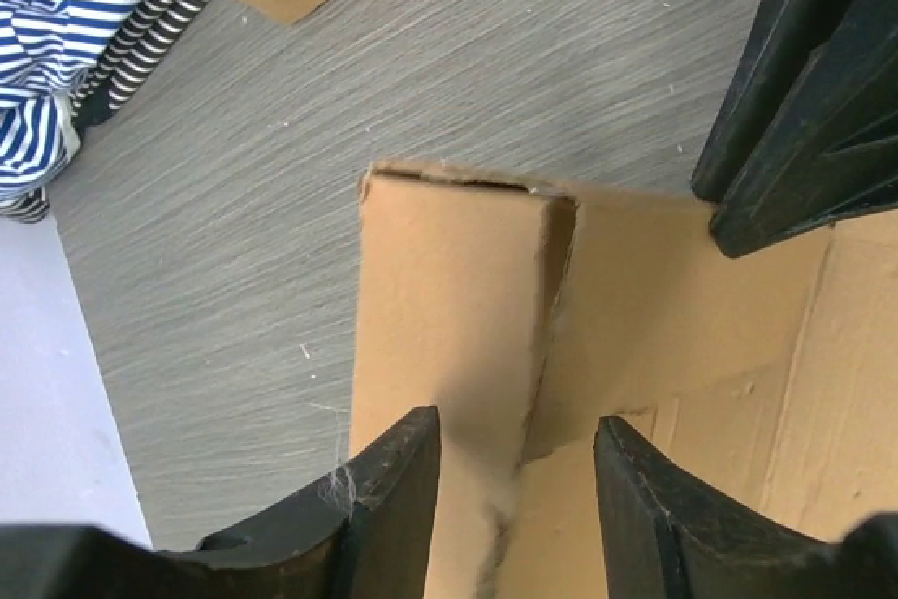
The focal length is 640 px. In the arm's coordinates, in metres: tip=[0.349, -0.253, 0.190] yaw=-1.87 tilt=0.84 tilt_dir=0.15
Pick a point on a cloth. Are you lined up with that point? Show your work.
Cloth: pixel (67, 2)
Going straight down, the gripper lands at: (510, 418)
Error right in the image: about -0.355 m
Error up in the image: about 0.185 m
Image right, in the arm's axes = (cos(yaw), sin(yaw)) = (cos(-1.87), sin(-1.87)) = (-0.295, -0.956)
Image up, in the arm's axes = (-sin(yaw), cos(yaw)) = (0.956, -0.295)
Move = error right * image right + error up * image up = -0.355 * (-0.295, -0.956) + 0.185 * (0.956, -0.295) = (0.282, 0.285) m
Target = tip + move = (0.349, -0.253) + (0.282, 0.285) = (0.631, 0.032) m
Length of the move = sqrt(0.282^2 + 0.285^2) = 0.401 m
Lined up (within 0.02 m)? 0.401 >= 0.02, so no
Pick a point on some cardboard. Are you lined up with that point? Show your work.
Cardboard: pixel (841, 374)
Going straight down, the gripper lands at: (510, 418)
Error right in the image: about 0.073 m
Error up in the image: about -0.013 m, after correcting for the viewing angle (in raw pixels, the point is above the landing spot)
Image right, in the arm's axes = (cos(yaw), sin(yaw)) = (cos(-1.87), sin(-1.87)) = (-0.295, -0.956)
Image up, in the arm's axes = (-sin(yaw), cos(yaw)) = (0.956, -0.295)
Move = error right * image right + error up * image up = 0.073 * (-0.295, -0.956) + (-0.013) * (0.956, -0.295) = (-0.034, -0.066) m
Target = tip + move = (0.349, -0.253) + (-0.034, -0.066) = (0.315, -0.319) m
Length of the move = sqrt((-0.034)^2 + (-0.066)^2) = 0.074 m
Lined up (within 0.02 m)? 0.074 >= 0.02, so no
